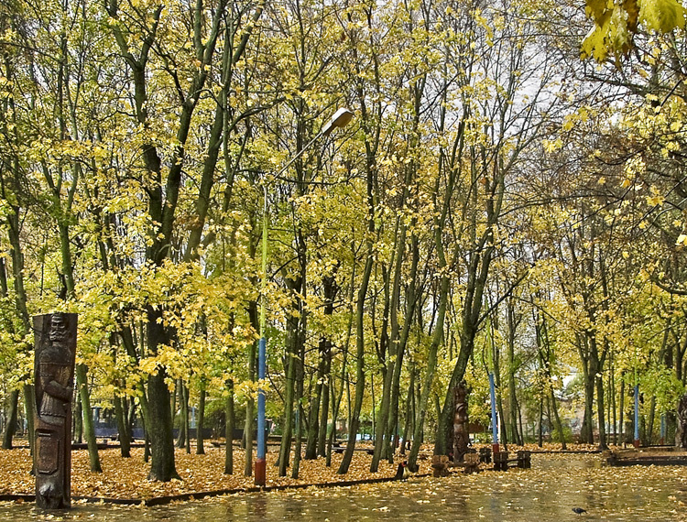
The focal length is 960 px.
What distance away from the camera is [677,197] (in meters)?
18.6

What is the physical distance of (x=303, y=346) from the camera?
26.8m

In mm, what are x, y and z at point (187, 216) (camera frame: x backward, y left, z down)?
(-21121, 3424, -976)

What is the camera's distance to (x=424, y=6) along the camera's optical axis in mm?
26199

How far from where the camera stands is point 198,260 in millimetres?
20281

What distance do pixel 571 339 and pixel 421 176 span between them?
17.8m

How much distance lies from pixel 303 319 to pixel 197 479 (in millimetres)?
5310

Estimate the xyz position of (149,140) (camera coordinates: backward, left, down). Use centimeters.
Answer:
(-2030, 408, -254)

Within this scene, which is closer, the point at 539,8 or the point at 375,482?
the point at 539,8

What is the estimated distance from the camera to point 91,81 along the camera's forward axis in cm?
2608

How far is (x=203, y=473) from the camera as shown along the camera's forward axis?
2514 cm

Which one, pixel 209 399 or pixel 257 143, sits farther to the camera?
pixel 209 399

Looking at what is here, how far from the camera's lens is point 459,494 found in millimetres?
20746

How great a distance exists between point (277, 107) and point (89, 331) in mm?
10190

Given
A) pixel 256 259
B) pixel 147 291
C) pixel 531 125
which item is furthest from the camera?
pixel 531 125

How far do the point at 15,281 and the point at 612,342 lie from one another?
19.8 m

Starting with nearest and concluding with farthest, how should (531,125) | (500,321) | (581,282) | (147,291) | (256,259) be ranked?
(147,291) < (256,259) < (531,125) < (581,282) < (500,321)

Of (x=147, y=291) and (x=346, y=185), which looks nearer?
(x=147, y=291)

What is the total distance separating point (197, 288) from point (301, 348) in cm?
837

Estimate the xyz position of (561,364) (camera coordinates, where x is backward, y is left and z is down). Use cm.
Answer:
(-6017, -1368, 645)

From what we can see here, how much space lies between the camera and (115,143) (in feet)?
71.9

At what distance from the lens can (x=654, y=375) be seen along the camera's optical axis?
3951cm

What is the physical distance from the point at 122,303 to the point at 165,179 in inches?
171
